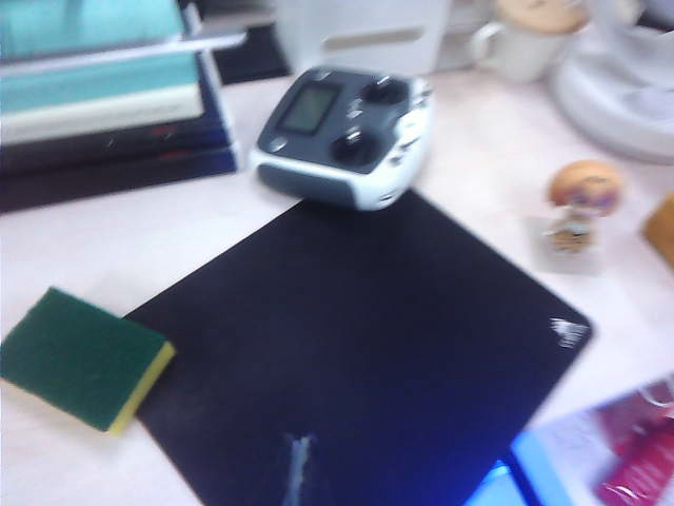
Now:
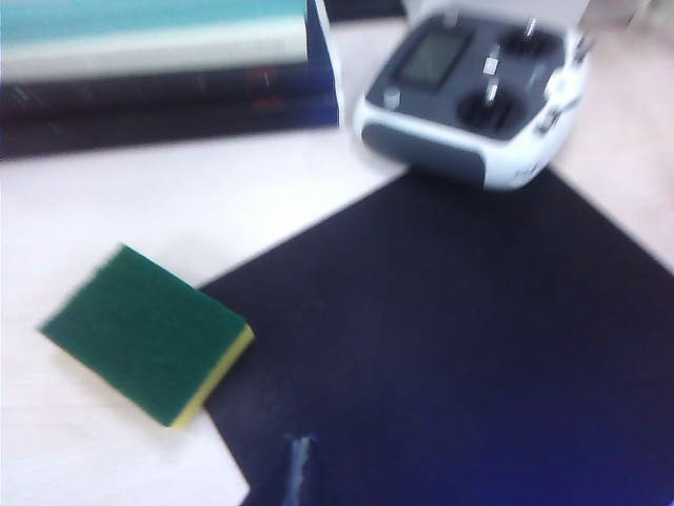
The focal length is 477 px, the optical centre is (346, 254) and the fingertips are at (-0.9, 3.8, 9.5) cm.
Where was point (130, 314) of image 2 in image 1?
[63, 343]
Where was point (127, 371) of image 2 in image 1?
[65, 390]
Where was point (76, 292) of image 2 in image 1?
[15, 332]
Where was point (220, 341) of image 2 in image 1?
[144, 357]
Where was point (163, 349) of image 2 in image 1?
[95, 369]
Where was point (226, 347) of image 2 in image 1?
[150, 361]
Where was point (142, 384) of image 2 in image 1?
[79, 399]
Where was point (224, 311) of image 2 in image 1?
[146, 332]
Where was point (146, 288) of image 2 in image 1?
[76, 321]
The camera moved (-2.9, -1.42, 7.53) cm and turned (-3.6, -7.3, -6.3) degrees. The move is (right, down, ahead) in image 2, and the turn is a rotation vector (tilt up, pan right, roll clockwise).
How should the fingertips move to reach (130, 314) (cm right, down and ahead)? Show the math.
Same point in image 1: (63, 343)
Lens distortion: small
With the camera's turn undone = (63, 343) rotated by (3.6, 7.3, 6.3) degrees = (136, 282)
Shift in y = 282 - 314 = -32 px
Pixels from centre = 282 - 254 = 28 px
Depth = (focal length × move down - pixels from centre × move ahead) / shift = (477 × (-1.42) - 28 × 7.53) / (-32) = (-677.34 - 210.84) / (-32) = -888.18 / (-32) = 27.8 cm
Right of the camera = (x - centre x) × depth / focal length = (130 - 346) × 27.8 / 477 = -12.6 cm
Down from the camera = (y - centre y) × depth / focal length = (314 - 254) × 27.8 / 477 = 3.5 cm
Offset = (right, down, depth) - fingertips = (-12.6, 3.5, 27.8) - (-0.9, 3.8, 9.5) = (-11.7, -0.3, 18.3) cm
Between the fingers? no
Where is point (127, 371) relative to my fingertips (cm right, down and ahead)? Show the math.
Same point in image 1: (65, 390)
Lens distortion: small
With the camera's turn undone = (65, 390) rotated by (3.6, 7.3, 6.3) degrees = (134, 325)
Shift in y = 325 - 371 = -46 px
Pixels from centre = 325 - 254 = 71 px
Depth = (focal length × move down - pixels from centre × move ahead) / shift = (477 × (-1.42) - 71 × 7.53) / (-46) = (-677.34 - 534.63) / (-46) = -1211.97 / (-46) = 26.3 cm
Right of the camera ≈ -11.9 cm
Down from the camera ≈ 6.4 cm
Offset = (right, down, depth) - fingertips = (-11.9, 6.4, 26.3) - (-0.9, 3.8, 9.5) = (-11.0, 2.6, 16.8) cm
Between the fingers? no
